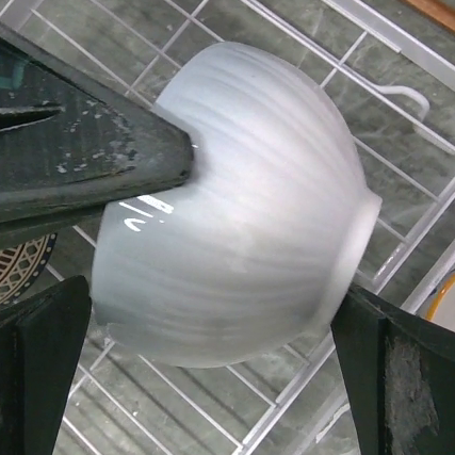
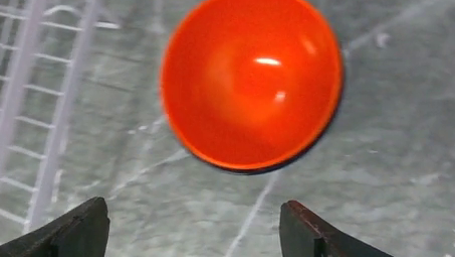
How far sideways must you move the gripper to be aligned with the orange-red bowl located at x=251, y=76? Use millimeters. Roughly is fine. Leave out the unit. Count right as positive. 33
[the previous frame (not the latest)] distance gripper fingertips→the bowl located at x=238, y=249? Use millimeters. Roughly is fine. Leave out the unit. 43
